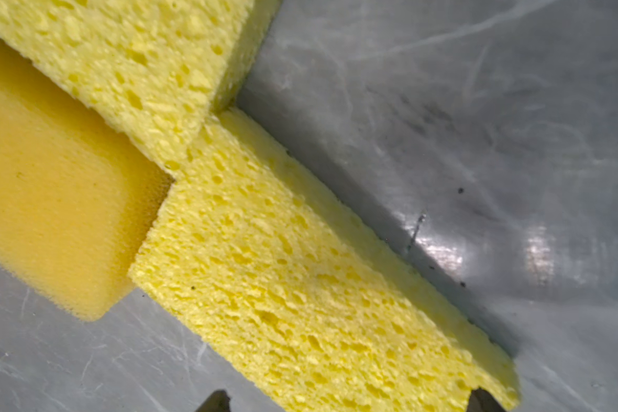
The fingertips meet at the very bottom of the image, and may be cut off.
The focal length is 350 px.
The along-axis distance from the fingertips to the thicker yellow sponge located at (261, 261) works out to 1.3 in.
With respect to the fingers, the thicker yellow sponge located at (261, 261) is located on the left.
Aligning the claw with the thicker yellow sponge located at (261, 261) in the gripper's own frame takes 1.0 in left and 0.9 in up.
